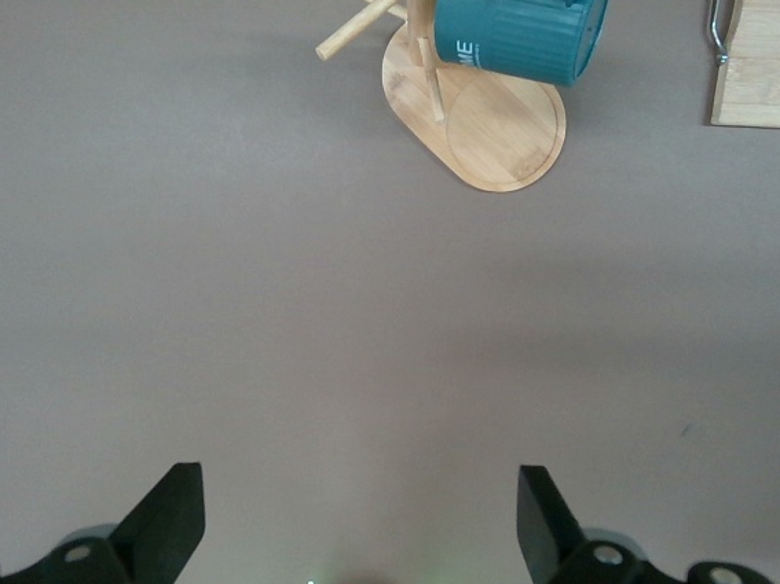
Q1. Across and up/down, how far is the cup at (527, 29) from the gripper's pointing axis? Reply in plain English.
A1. To line the gripper up with the cup at (527, 29) in its own frame, it should move 3.7 in right and 8.5 in up.

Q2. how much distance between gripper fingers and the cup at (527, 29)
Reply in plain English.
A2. Measured from the fingertips, the cup at (527, 29) is 11.9 in away.

